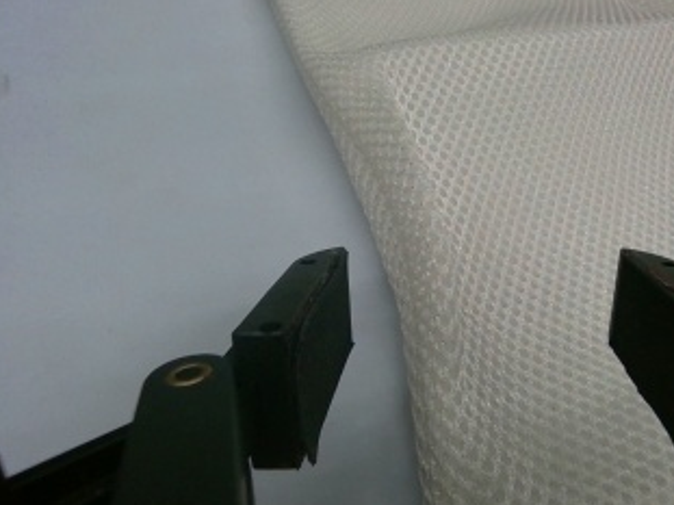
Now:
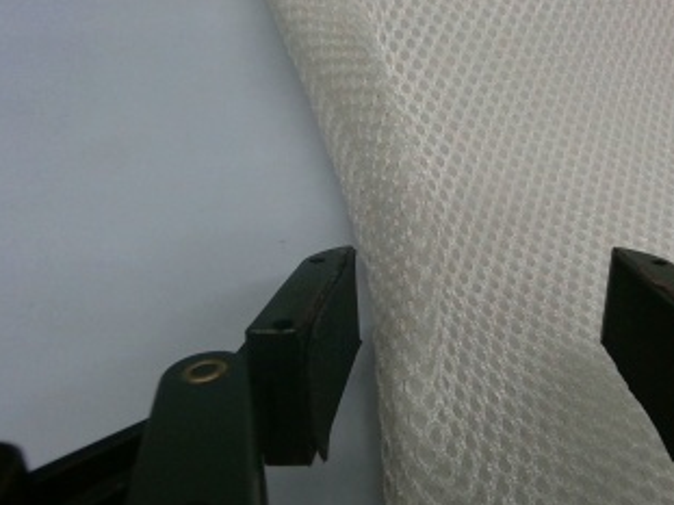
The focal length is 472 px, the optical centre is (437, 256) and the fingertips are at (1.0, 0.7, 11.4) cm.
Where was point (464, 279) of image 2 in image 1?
[478, 300]
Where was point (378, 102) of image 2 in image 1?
[402, 153]
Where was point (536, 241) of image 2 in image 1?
[537, 267]
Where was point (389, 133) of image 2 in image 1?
[413, 179]
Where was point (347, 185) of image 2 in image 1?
[376, 222]
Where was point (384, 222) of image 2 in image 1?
[411, 252]
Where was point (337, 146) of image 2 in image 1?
[365, 191]
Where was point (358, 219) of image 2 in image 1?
[386, 252]
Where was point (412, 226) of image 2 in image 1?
[436, 255]
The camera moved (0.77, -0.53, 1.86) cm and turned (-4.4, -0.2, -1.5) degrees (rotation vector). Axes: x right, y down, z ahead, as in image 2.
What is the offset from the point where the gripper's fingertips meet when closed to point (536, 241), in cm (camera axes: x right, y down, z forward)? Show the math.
Match in image 1: (537, 267)
Lens distortion: small
Corrected for the turn = (537, 267) rotated by (4.4, 0.2, 1.5) degrees = (539, 233)
Parallax in y = 233 - 241 = -8 px, too small to triangulate
Estimated depth: about 12.7 cm
Right of the camera = (x - centre x) * depth / focal length = (536 - 437) * 12.7 / 472 = 2.7 cm
Down from the camera = (y - centre y) * depth / focal length = (241 - 256) * 12.7 / 472 = -0.4 cm
Offset = (right, down, depth) - fingertips = (2.7, -0.4, 12.7) - (1.0, 0.7, 11.4) = (1.7, -1.1, 1.3) cm
Between the fingers? no
